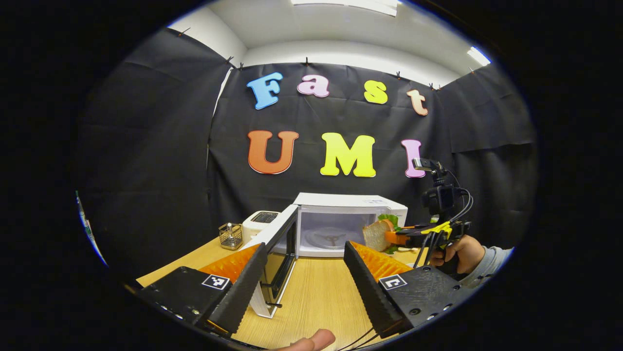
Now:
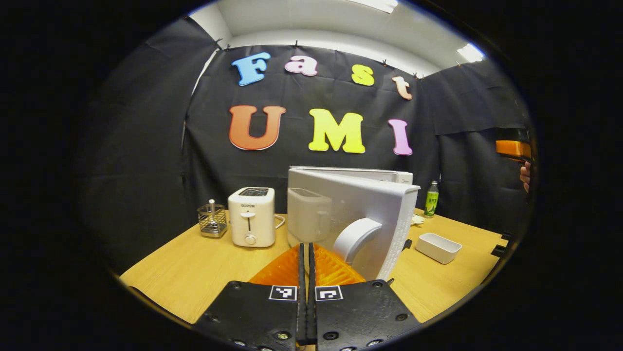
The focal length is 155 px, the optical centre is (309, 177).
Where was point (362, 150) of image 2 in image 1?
[373, 174]
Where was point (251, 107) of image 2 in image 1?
[267, 132]
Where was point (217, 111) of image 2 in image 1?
[236, 135]
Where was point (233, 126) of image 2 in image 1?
[251, 151]
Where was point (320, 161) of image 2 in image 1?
[331, 186]
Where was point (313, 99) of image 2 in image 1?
[325, 122]
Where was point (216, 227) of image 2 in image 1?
[233, 240]
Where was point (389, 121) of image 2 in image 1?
[402, 141]
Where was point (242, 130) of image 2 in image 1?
[259, 155]
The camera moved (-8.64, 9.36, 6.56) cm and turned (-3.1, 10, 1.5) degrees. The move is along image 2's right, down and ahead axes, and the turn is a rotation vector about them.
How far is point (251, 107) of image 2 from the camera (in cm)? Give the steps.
Same point in image 1: (267, 132)
Lens distortion: too large to triangulate
Depth by eye ~ 71.7 cm
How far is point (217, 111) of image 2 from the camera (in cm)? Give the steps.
Same point in image 1: (236, 135)
Lens distortion: too large to triangulate
Depth by eye ~ 65.3 cm
